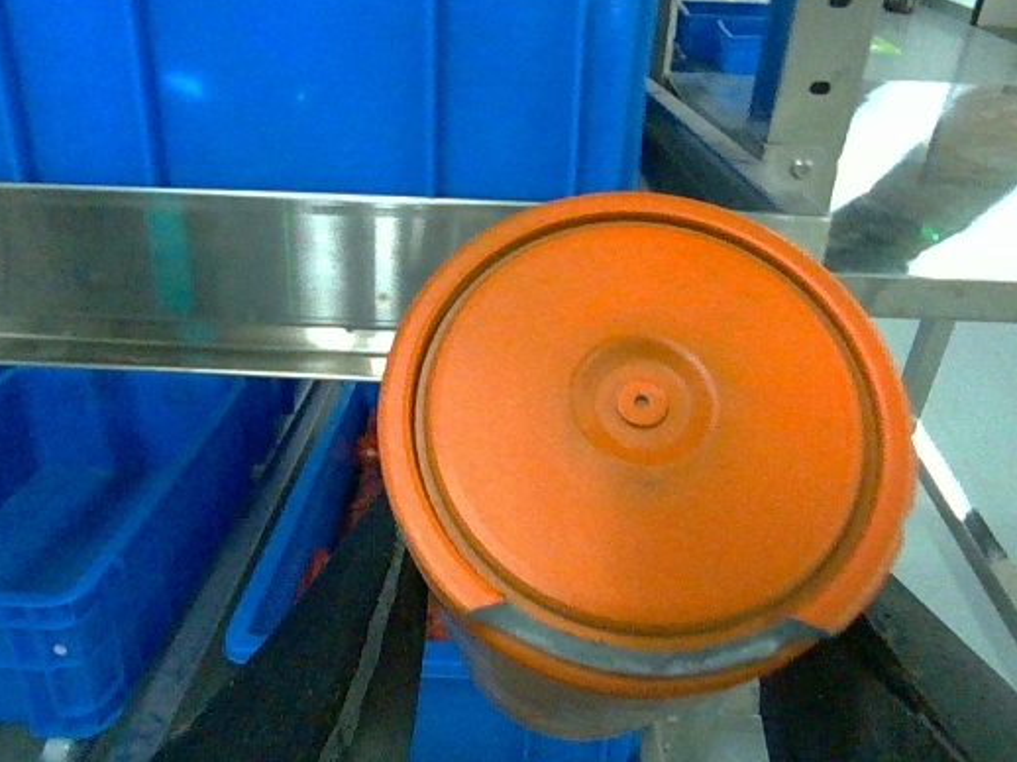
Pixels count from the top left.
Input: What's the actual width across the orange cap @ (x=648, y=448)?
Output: 0.043 meters.
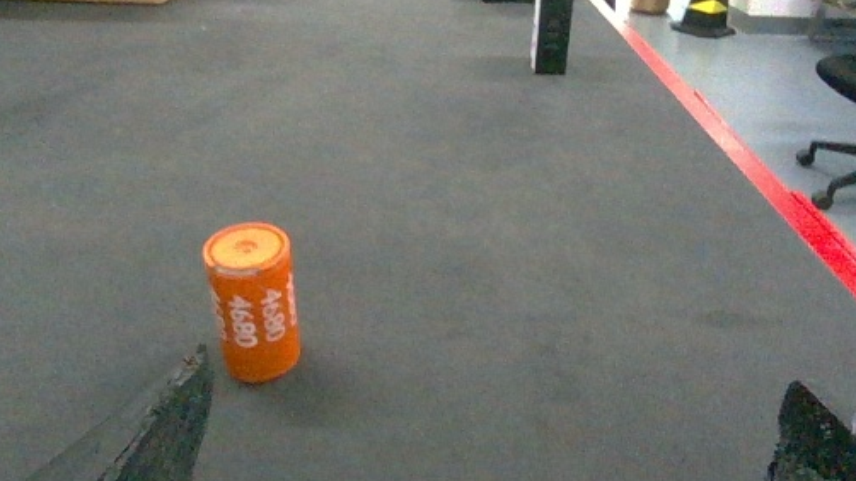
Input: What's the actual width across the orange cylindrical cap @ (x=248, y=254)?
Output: 0.043 meters.
